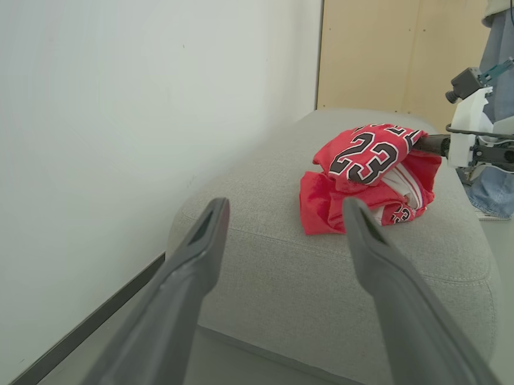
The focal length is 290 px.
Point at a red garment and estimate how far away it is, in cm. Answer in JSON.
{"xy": [376, 171], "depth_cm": 38.9}
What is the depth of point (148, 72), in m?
0.68
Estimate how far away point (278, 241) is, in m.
0.45
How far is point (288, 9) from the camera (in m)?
1.31
